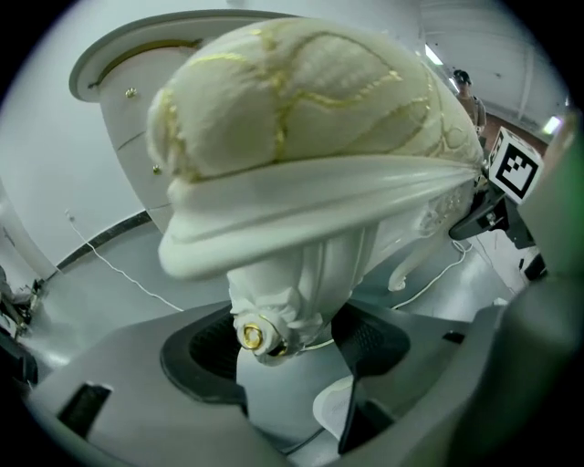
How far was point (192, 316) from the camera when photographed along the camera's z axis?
0.055 m

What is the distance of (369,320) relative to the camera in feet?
0.187
